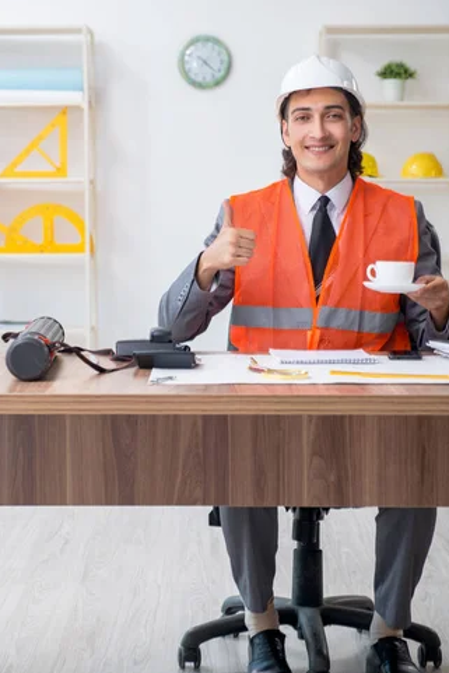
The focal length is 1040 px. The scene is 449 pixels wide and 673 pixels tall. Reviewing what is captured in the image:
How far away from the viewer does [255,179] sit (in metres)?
5.12

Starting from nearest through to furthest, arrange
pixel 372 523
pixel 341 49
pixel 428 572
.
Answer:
1. pixel 428 572
2. pixel 372 523
3. pixel 341 49

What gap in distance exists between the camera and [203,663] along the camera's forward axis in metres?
2.24

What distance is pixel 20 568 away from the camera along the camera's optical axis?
2870 mm

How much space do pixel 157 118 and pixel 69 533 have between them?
2.49m

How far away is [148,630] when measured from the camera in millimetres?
2416

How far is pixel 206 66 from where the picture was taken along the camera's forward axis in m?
5.01

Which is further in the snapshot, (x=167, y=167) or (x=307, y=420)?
(x=167, y=167)

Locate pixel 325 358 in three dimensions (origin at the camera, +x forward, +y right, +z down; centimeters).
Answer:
(186, 18, 4)

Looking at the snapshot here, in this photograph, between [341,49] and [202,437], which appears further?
[341,49]

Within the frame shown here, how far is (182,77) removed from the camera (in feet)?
16.5

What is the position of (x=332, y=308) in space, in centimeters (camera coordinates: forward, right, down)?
(229, 24, -6)

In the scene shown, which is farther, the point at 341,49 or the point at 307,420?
the point at 341,49

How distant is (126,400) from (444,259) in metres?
3.88

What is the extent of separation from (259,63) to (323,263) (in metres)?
2.91

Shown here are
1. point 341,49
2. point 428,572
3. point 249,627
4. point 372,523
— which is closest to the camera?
point 249,627

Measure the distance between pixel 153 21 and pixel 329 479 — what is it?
389cm

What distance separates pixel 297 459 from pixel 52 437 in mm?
369

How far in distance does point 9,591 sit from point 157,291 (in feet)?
8.79

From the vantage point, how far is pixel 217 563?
2.92m

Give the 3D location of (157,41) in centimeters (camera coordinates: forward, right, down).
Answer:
(503, -33, -143)

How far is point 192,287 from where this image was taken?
2274 mm

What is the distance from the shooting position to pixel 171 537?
3.19m
